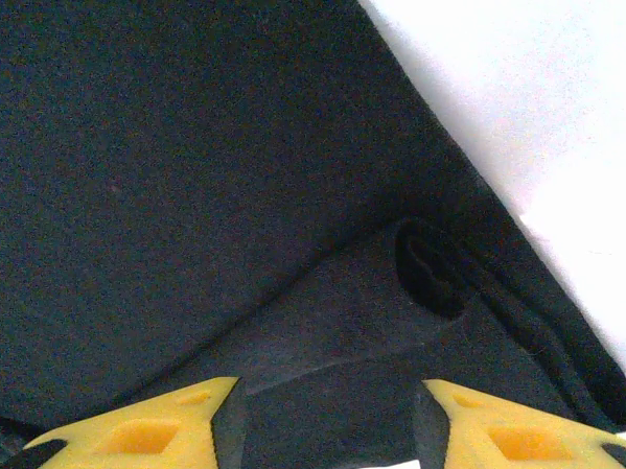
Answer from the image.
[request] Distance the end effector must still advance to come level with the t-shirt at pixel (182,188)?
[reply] 0.062 m
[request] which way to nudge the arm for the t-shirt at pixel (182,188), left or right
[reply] left
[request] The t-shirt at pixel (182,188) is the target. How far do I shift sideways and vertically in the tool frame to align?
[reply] 0.050 m left, then 0.029 m up
